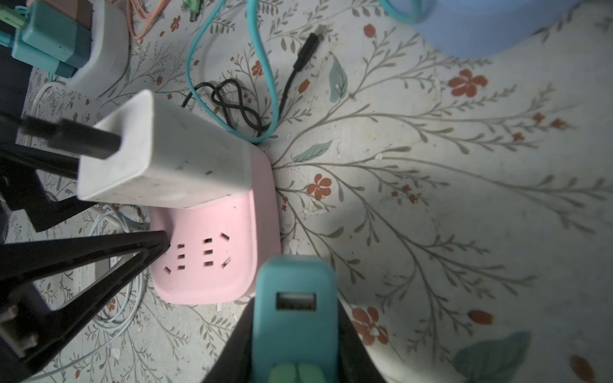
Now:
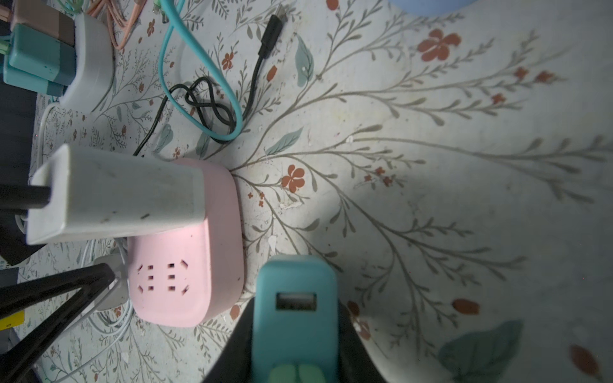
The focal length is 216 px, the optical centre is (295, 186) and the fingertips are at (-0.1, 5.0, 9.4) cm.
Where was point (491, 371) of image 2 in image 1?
[501, 376]
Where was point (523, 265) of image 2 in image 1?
[533, 282]
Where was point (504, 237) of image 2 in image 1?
[518, 257]
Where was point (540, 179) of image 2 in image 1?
[551, 210]
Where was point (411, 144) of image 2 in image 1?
[437, 167]
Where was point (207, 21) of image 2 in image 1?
[239, 27]
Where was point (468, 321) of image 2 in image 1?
[482, 331]
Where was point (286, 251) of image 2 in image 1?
[304, 254]
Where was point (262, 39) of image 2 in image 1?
[298, 53]
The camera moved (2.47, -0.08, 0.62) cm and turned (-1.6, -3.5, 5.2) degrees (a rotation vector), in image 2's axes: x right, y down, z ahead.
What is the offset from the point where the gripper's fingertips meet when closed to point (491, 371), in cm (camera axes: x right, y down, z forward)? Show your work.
Match in image 1: (501, 376)
Lens distortion: small
With the camera's turn undone = (501, 376) rotated by (1.6, 3.5, -5.2) degrees = (540, 357)
Parallax in x = 540 - 491 = 49 px
Pixels from centre = 540 - 295 = 245 px
Depth = (focal length × move right - pixels from centre × move ahead) / parallax = (216 × 2.47 - 245 × 0.62) / 49 = (533.52 - 151.9) / 49 = 381.62 / 49 = 7.8 cm
Right of the camera ≈ 7.1 cm
Down from the camera ≈ 6.3 cm
From the fingertips = (right, down, depth) - fingertips = (7.1, 6.3, 7.8) - (-0.1, 5.0, 9.4) = (7.2, 1.3, -1.6) cm
If I closed now, would that point be between the fingertips? no
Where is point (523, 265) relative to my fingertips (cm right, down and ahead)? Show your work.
Match in image 1: (533, 282)
Lens distortion: small
With the camera's turn undone = (533, 282) rotated by (1.6, 3.5, -5.2) degrees = (570, 258)
Parallax in x = 570 - 523 = 47 px
Pixels from centre = 570 - 295 = 275 px
Depth = (focal length × move right - pixels from centre × move ahead) / parallax = (216 × 2.47 - 275 × 0.62) / 47 = (533.52 - 170.5) / 47 = 363.02 / 47 = 7.7 cm
Right of the camera = (x - centre x) × depth / focal length = (523 - 295) × 7.7 / 216 = 8.1 cm
Down from the camera = (y - centre y) × depth / focal length = (265 - 186) × 7.7 / 216 = 2.8 cm
From the fingertips = (right, down, depth) - fingertips = (8.1, 2.8, 7.7) - (-0.1, 5.0, 9.4) = (8.2, -2.2, -1.7) cm
If I closed now, would that point be between the fingertips? no
